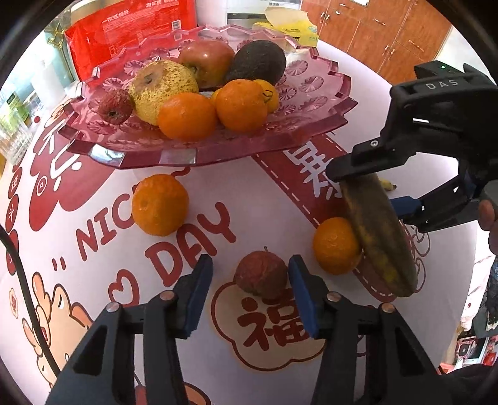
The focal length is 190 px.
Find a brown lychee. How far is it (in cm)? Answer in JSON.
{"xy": [260, 274], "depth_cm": 10.3}
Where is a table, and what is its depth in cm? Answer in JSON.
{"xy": [129, 264], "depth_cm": 11.9}
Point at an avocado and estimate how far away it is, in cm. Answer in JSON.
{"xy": [256, 61], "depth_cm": 14.5}
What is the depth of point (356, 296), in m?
0.13
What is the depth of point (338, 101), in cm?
11.3
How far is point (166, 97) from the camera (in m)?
0.12
